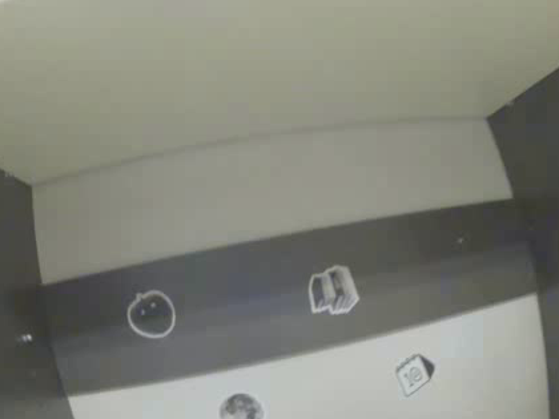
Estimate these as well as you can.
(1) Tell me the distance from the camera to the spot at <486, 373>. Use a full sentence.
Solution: In this image, the depth of the spot at <486, 373> is roughly 408 millimetres.
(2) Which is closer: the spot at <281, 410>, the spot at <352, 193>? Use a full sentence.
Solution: Of the spot at <352, 193> and the spot at <281, 410>, the one nearer the lens is the spot at <281, 410>.
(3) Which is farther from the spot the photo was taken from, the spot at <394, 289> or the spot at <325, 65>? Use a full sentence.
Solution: When the spot at <394, 289> and the spot at <325, 65> are compared by camera distance, the farther is the spot at <394, 289>.
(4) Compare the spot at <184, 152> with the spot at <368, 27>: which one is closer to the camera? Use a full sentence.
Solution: Looking at the spot at <184, 152> and the spot at <368, 27>, the camera sits closer to the spot at <368, 27>.
